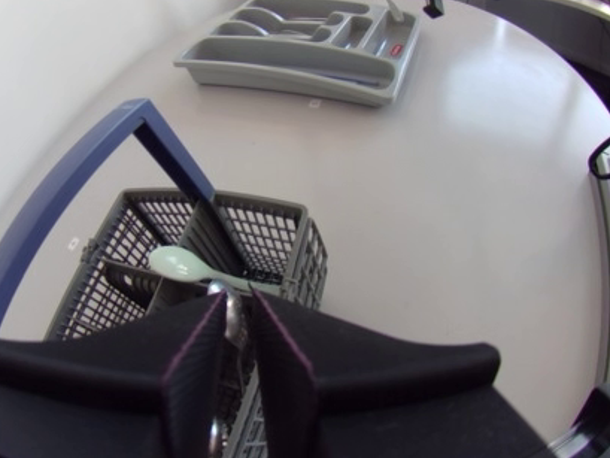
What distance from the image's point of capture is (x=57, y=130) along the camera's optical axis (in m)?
0.528

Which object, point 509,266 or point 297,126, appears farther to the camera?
point 297,126

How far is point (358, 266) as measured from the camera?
306 millimetres

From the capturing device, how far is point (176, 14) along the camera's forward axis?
0.735 meters

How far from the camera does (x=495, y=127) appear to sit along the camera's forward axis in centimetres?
37.5

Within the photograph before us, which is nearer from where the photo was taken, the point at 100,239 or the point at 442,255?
the point at 100,239

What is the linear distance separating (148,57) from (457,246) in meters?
0.729

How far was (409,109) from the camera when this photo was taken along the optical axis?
41.0 centimetres

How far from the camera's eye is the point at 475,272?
285 millimetres

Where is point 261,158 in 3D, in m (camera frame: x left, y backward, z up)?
(0.051, -0.398, 0.084)

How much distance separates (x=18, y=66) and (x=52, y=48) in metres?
0.086

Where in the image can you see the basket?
[275,226]

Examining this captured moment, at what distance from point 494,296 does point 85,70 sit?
794 mm

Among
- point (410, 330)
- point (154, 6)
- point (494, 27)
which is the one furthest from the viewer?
point (154, 6)

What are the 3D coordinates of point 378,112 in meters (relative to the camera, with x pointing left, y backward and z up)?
(-0.099, -0.414, 0.147)

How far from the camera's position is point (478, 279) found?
28.1 centimetres

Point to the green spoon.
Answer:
[185,266]

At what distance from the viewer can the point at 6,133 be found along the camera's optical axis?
42.1 cm

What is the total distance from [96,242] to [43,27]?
1.846 feet
